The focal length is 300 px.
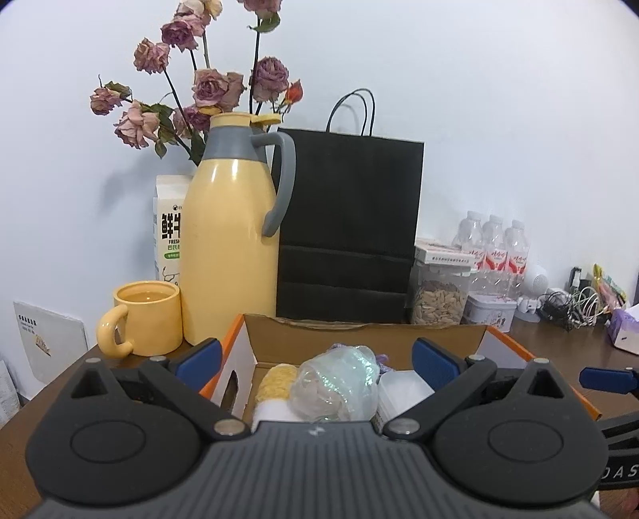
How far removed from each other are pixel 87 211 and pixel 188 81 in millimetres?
414

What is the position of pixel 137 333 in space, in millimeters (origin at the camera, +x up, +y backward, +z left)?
(-86, -324, 229)

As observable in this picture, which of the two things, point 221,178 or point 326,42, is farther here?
point 326,42

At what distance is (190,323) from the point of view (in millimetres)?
375

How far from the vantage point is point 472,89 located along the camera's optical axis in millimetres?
532

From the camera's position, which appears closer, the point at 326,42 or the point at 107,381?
the point at 107,381

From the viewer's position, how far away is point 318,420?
0.623ft

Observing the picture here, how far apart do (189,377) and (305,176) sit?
1.410 ft

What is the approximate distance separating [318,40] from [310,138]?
0.908 ft

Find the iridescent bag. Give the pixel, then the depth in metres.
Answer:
[338, 385], 0.183 metres

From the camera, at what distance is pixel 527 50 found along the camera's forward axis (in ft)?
1.607

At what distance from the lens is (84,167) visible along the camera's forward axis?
569 mm

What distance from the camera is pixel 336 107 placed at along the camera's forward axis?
1.789 feet

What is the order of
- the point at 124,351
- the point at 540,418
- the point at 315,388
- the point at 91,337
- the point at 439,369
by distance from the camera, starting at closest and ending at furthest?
the point at 540,418 → the point at 439,369 → the point at 315,388 → the point at 124,351 → the point at 91,337

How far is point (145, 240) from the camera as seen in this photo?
0.612 metres

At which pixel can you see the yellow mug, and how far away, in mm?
(146, 317), 325 mm

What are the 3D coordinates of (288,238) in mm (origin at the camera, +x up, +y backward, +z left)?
(48, -503, 48)

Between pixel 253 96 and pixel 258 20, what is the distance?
0.402ft

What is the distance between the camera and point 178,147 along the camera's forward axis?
1.862ft
